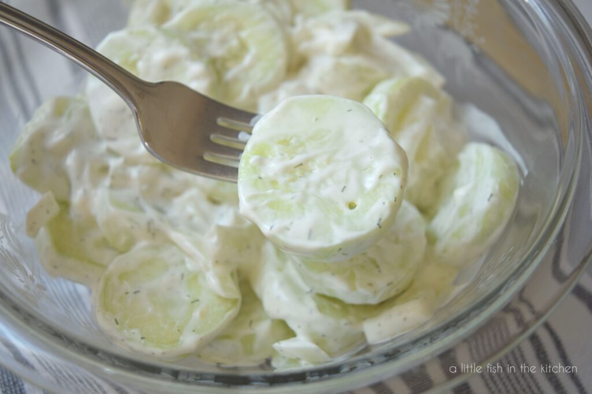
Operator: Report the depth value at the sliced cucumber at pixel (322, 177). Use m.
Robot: 0.229
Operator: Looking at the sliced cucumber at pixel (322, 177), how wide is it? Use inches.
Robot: 1.7
